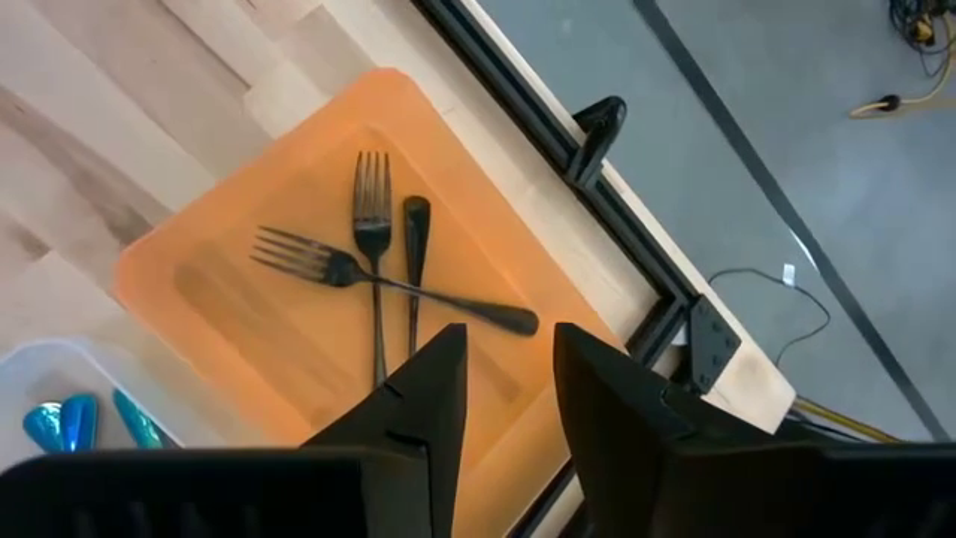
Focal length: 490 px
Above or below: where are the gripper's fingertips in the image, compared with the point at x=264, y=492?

In the image, the gripper's fingertips are above the point at x=264, y=492.

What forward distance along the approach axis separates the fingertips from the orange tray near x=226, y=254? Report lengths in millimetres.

Around 186 millimetres to go.

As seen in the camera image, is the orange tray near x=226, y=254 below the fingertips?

No.

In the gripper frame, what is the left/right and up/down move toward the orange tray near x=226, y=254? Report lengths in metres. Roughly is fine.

Move 0.16 metres left and 0.04 metres down.

